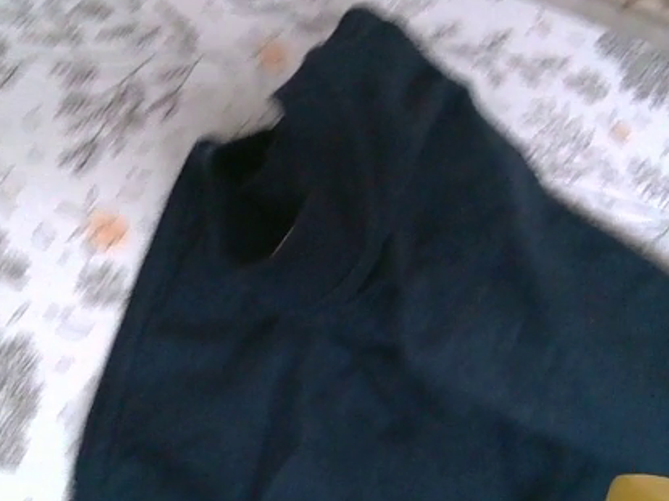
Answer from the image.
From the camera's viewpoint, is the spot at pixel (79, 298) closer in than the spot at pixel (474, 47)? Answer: yes
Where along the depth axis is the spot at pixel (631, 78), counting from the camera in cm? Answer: 33.0 cm
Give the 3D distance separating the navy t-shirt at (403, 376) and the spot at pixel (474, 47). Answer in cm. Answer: 16.9 cm
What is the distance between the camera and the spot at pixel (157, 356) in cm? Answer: 22.7 cm
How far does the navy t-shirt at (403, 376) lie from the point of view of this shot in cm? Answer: 23.5 cm
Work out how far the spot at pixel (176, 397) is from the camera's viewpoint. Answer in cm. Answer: 22.2 cm
